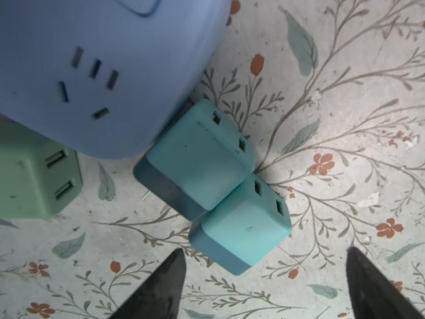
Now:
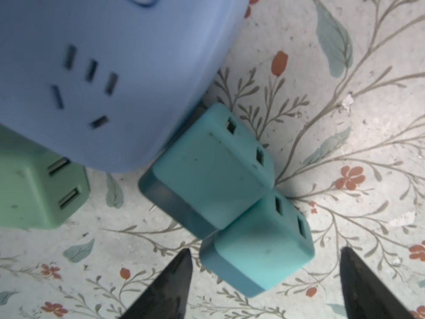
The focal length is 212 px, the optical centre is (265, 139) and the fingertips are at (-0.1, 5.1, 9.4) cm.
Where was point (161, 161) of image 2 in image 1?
[155, 149]
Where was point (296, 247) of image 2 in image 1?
[273, 222]
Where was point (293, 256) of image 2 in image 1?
[271, 230]
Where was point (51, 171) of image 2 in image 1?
[48, 163]
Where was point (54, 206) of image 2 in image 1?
[51, 196]
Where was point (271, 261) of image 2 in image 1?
[253, 237]
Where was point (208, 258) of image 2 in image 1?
[196, 239]
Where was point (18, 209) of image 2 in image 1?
[17, 199]
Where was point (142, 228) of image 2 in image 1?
[133, 219]
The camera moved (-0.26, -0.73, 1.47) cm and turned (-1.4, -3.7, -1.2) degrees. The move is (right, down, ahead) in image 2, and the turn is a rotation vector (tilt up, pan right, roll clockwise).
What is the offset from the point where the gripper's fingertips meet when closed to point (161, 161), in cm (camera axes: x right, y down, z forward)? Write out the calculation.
Same point in image 1: (155, 149)
Lens distortion: small
Corrected for the turn = (155, 149) rotated by (1.4, 3.7, 1.2) degrees = (172, 141)
Parallax in y = 141 - 161 = -20 px
Pixels from centre = 141 - 139 = 2 px
Depth = (focal length * move down - pixels from centre * move ahead) / parallax = (212 * (-0.73) - 2 * 1.47) / (-20) = (-154.76 - 2.94) / (-20) = -157.7 / (-20) = 7.9 cm
Right of the camera = (x - centre x) * depth / focal length = (161 - 265) * 7.9 / 212 = -3.9 cm
Down from the camera = (y - centre y) * depth / focal length = (161 - 139) * 7.9 / 212 = 0.8 cm
Offset = (right, down, depth) - fingertips = (-3.9, 0.8, 7.9) - (-0.1, 5.1, 9.4) = (-3.8, -4.3, -1.5) cm
Between the fingers? no
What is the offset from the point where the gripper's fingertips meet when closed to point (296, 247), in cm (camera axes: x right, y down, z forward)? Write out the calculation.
Same point in image 1: (273, 222)
Lens distortion: small
Corrected for the turn = (273, 222) rotated by (1.4, 3.7, 1.2) degrees = (285, 217)
Parallax in y = 217 - 247 = -30 px
Pixels from centre = 217 - 139 = 78 px
Depth = (focal length * move down - pixels from centre * move ahead) / parallax = (212 * (-0.73) - 78 * 1.47) / (-30) = (-154.76 - 114.66) / (-30) = -269.42 / (-30) = 9.0 cm
Right of the camera: about 1.3 cm
Down from the camera: about 4.3 cm
Offset = (right, down, depth) - fingertips = (1.3, 4.3, 9.0) - (-0.1, 5.1, 9.4) = (1.4, -0.8, -0.4) cm
Between the fingers? yes
